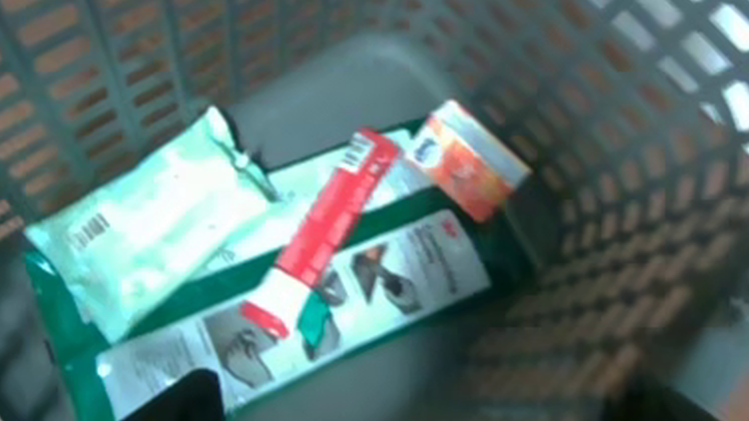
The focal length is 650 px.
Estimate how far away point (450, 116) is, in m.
0.434
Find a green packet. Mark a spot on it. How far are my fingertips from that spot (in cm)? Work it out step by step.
Where the fingertips would meet: at (406, 405), depth ≈ 9.5 cm
Green packet: at (424, 262), depth ≈ 43.6 cm
Ahead = object depth - fingertip depth = 43.6 - 9.5 = 34.1 cm
Right of the fingertips ≈ 0.9 cm
Down from the fingertips ≈ 2.4 cm
Total distance = √(ahead² + right² + down²) = √(34.1² + 0.9² + 2.4²) = 34.2 cm
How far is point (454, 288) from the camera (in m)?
0.437
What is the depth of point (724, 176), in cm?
33.3
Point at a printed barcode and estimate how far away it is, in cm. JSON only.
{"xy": [92, 228], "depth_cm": 38.1}
